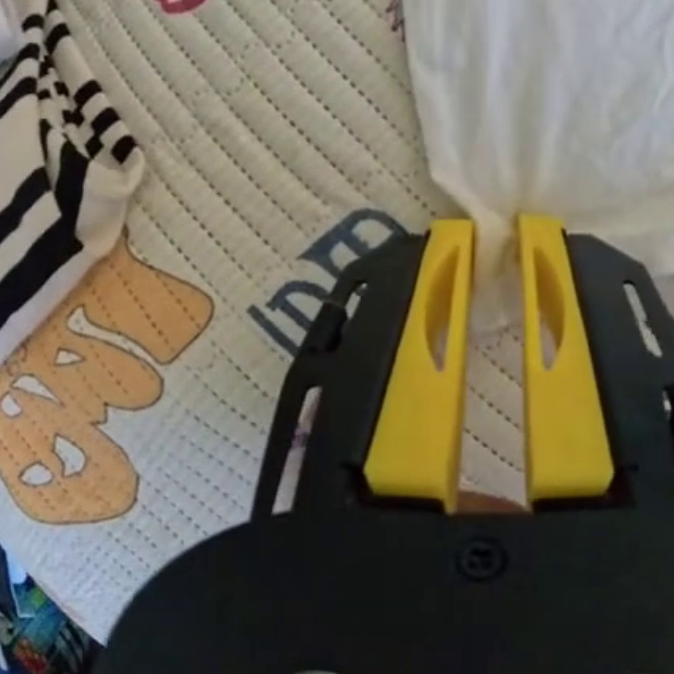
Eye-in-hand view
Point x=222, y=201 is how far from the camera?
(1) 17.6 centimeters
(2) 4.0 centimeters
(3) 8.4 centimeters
(1)
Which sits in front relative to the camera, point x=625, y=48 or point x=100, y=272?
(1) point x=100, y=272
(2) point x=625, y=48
(2)
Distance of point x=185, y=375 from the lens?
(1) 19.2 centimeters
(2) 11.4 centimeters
(1)
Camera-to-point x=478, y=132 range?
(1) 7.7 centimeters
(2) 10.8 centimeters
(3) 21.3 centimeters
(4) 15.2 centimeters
(4)
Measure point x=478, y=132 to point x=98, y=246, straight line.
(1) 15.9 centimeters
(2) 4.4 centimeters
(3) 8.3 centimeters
(1)
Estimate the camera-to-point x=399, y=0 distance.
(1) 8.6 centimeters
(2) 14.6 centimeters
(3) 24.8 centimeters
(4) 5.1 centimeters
(2)
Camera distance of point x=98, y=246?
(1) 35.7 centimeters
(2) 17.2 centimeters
(2)
